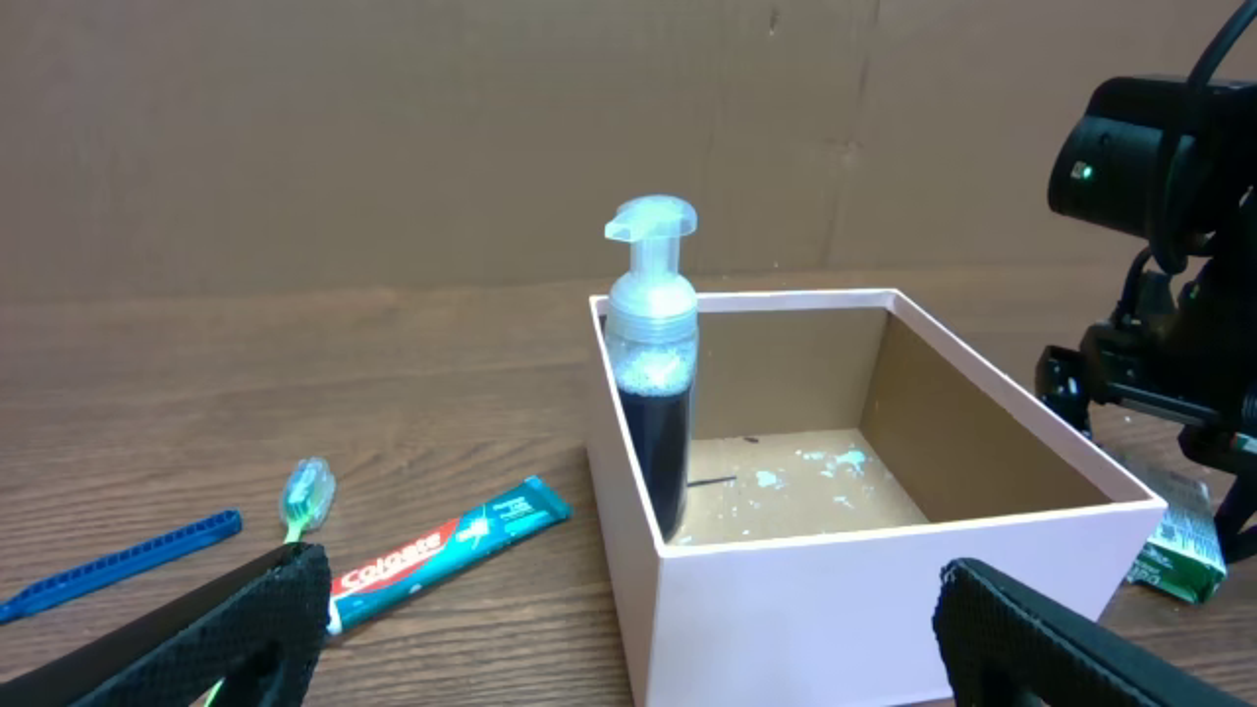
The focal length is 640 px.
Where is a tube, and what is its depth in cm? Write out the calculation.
Location: (452, 554)
Edge pixels: (428, 533), (450, 577)
Apparent size = √((450 - 428)² + (577 - 533)²) = 49 px
True size ≈ 2.3 cm
Distance = focal length × true size / apparent size = 640 × 2.3 / 49 = 30.0 cm
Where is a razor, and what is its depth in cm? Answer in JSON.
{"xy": [116, 560], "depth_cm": 29.5}
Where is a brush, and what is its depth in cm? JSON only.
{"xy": [303, 489], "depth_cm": 32.4}
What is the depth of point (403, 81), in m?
0.507
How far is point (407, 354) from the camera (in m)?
0.487
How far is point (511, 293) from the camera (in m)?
0.590
